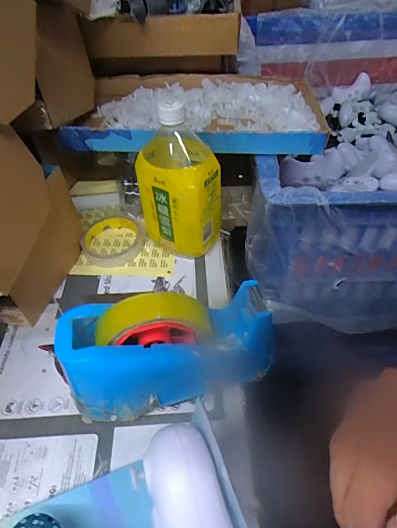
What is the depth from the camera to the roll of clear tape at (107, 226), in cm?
50.4
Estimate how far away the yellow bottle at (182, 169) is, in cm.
44.8
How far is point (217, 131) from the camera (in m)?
0.513
